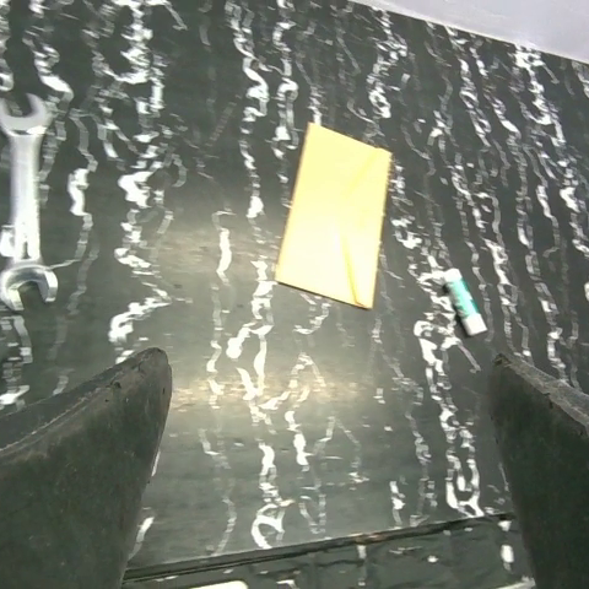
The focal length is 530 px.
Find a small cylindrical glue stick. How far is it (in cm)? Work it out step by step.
Location: (473, 322)
Opposite edges: (447, 270), (478, 333)
Size in pixels = sqrt((478 - 447)^2 + (333 - 270)^2) = 70 px
Real size: about 8.3 cm
Distance = focal length * real size / size in pixels = 530 * 8.3 / 70 = 62.8 cm
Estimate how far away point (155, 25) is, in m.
0.618
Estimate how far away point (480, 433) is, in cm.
59.0
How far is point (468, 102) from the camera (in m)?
0.778
